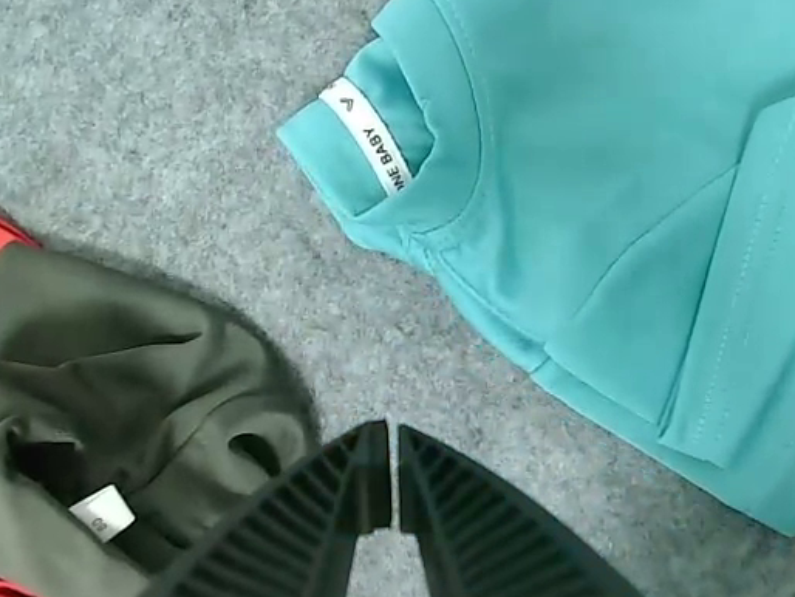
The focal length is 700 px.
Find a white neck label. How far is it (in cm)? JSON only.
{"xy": [364, 135], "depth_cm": 21.7}
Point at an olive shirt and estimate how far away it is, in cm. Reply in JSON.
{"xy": [95, 368], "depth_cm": 25.0}
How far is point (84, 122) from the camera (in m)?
0.271
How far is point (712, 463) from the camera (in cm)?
23.3
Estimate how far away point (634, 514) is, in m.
0.240
